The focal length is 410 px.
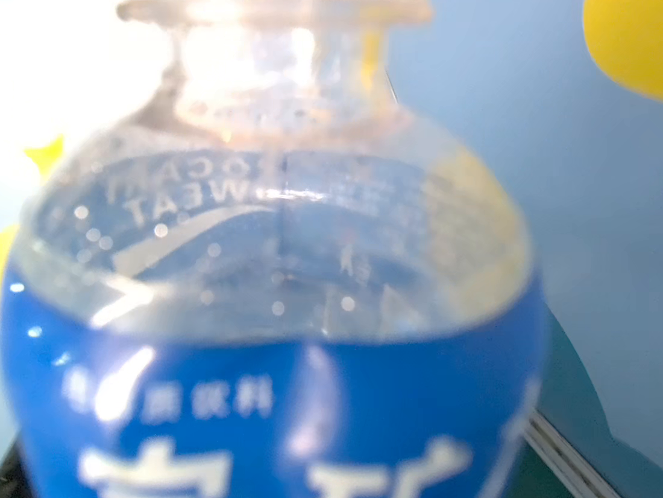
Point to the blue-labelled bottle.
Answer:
(268, 388)

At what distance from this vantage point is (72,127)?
47.1 centimetres

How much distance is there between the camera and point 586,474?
0.62 meters

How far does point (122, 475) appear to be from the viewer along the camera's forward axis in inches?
3.25

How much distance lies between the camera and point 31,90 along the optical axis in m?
0.44

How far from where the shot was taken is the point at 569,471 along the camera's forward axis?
0.61 m

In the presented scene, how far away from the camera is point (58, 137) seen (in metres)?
0.47
